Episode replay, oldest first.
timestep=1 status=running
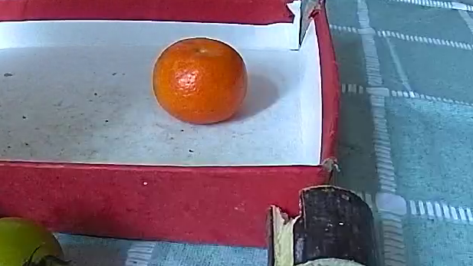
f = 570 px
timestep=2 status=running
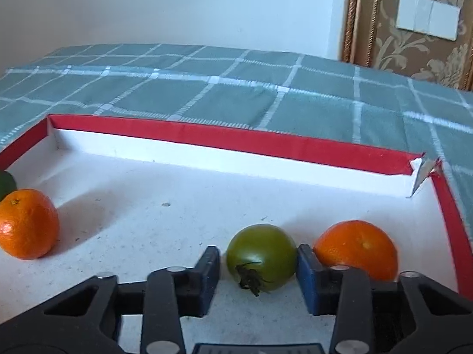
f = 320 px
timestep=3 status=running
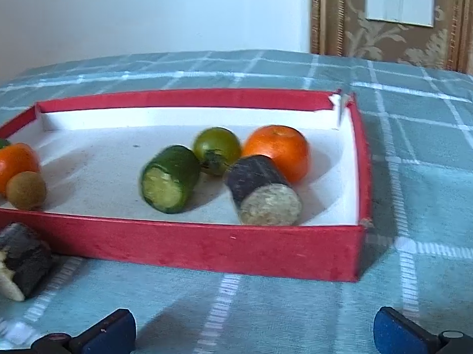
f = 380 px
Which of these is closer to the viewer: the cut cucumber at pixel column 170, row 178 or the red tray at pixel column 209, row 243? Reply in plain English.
Of the cut cucumber at pixel column 170, row 178 and the red tray at pixel column 209, row 243, nearest the camera position is the red tray.
